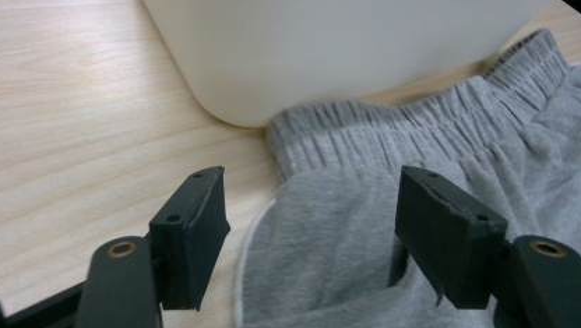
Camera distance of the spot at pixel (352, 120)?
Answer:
about 6.1 in
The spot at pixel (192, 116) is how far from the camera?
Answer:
about 6.4 in
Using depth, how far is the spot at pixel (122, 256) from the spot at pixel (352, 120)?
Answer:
about 4.8 in
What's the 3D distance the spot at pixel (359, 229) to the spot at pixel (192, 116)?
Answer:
about 4.2 in
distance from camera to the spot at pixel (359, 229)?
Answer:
about 4.1 in
